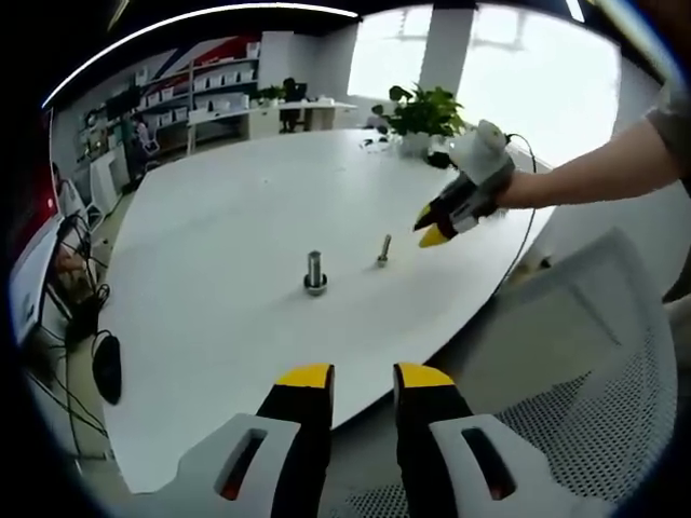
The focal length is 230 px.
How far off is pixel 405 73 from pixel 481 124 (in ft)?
12.244

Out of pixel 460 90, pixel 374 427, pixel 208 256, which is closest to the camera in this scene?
pixel 374 427

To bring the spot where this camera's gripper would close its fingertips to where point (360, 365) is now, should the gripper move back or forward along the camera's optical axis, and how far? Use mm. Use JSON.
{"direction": "forward", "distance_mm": 140}

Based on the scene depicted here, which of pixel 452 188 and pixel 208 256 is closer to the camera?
pixel 452 188

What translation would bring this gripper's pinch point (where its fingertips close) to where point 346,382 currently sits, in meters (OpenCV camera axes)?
(-0.014, 0.091, 0.122)

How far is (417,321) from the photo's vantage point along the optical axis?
322 mm

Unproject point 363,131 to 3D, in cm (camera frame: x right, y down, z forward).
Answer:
(2.1, -83.8, 127.8)

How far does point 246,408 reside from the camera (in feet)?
0.657

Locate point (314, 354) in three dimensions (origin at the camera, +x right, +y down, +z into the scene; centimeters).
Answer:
(-5.7, 11.4, 26.7)

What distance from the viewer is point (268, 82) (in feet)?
12.106

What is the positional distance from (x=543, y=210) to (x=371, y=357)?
3.587ft

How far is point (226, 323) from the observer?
275 mm

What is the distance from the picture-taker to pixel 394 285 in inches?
14.51

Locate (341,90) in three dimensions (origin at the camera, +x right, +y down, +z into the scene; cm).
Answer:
(-37.0, -351.3, 365.7)

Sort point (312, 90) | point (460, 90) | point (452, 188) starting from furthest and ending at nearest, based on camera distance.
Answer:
point (312, 90)
point (460, 90)
point (452, 188)

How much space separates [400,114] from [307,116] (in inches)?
138.17

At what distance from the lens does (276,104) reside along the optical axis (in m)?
2.645

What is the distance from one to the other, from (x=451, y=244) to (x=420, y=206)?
16.1cm

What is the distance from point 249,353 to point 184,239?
12.62 inches

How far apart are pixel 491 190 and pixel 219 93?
576.1cm

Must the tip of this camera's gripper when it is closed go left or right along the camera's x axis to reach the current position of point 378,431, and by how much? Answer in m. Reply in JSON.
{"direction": "right", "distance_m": 0.024}

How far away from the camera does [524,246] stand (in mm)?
530

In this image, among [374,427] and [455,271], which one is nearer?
[374,427]

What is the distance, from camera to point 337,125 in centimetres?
314.2

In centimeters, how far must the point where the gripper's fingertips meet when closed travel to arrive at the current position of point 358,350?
16.6

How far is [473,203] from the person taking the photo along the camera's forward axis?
0.891ft

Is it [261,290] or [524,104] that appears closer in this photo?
[261,290]
